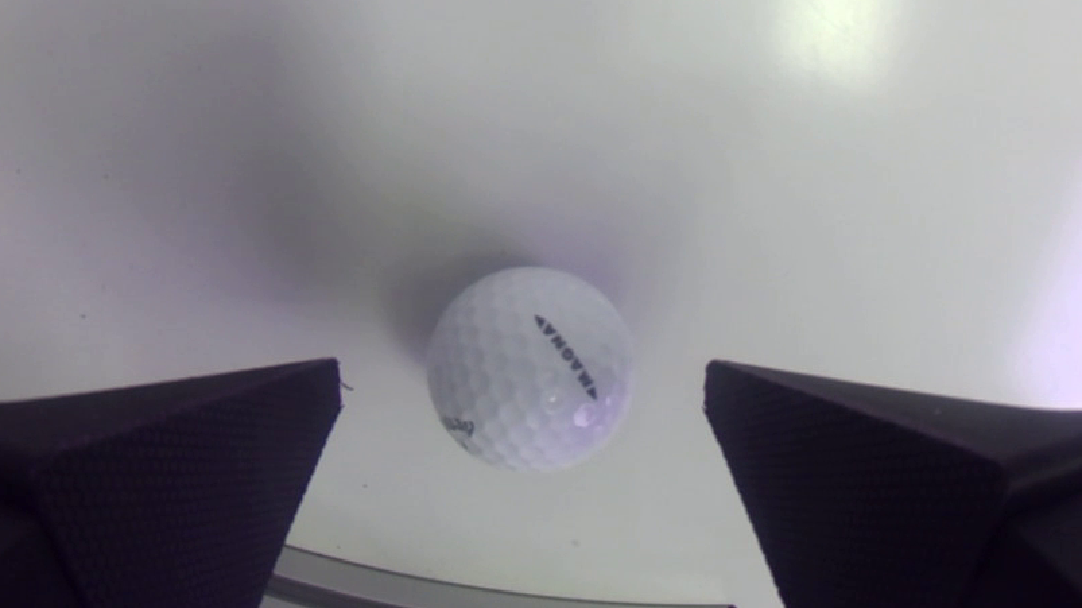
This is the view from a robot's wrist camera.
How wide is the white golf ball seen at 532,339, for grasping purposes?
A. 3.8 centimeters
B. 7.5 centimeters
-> A. 3.8 centimeters
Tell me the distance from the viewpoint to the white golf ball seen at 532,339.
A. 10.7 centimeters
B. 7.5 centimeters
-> A. 10.7 centimeters
